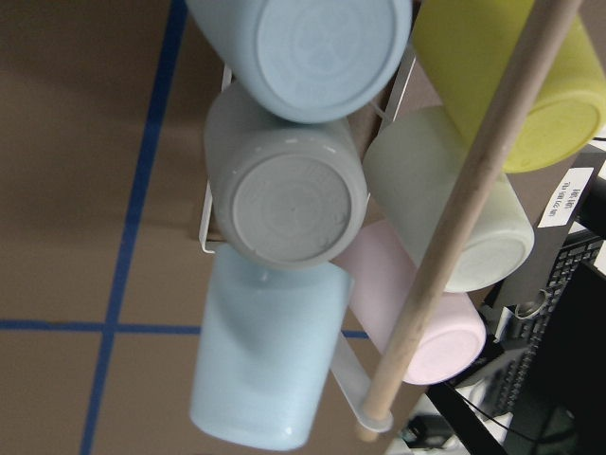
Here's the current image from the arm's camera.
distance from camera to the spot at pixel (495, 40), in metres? 0.183 m
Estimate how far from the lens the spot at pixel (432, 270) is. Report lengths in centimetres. 18.1 cm
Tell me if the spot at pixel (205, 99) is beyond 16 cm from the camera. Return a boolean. true
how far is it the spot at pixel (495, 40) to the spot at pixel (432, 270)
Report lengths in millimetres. 100 mm
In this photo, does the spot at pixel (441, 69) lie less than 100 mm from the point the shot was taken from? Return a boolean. false
